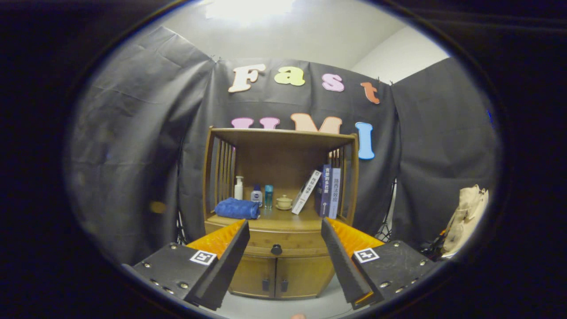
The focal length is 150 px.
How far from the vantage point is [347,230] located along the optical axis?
0.114 metres

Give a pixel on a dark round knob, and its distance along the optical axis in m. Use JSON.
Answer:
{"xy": [276, 250], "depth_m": 0.428}

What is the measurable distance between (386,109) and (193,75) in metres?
1.605

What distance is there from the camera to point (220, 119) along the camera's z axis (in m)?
0.871

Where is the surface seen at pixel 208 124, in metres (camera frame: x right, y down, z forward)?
(-0.527, -0.320, 0.844)

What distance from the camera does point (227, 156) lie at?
681 mm

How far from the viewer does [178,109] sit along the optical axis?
659 millimetres

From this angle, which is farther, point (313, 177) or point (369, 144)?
point (369, 144)

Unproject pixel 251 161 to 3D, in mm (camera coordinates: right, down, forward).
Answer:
(-203, -24, 824)

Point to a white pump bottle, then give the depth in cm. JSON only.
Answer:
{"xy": [238, 188], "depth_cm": 72.3}

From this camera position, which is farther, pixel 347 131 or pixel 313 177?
pixel 347 131

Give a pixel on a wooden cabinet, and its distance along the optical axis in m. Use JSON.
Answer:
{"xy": [283, 266], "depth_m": 0.437}

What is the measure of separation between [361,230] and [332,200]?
2.319 feet

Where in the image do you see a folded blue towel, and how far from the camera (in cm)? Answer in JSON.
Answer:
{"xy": [238, 208], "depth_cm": 52.8}

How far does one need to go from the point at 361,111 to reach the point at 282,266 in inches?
48.32

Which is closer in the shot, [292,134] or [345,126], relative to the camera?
[292,134]

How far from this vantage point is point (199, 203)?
79.4 cm

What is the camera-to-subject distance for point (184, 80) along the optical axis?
2.049ft

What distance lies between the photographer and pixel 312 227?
0.493 meters

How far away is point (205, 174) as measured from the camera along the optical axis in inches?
17.87

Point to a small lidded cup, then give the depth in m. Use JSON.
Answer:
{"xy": [284, 203], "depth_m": 0.712}

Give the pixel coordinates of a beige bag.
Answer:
[467,212]

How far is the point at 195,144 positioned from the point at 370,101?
1393mm
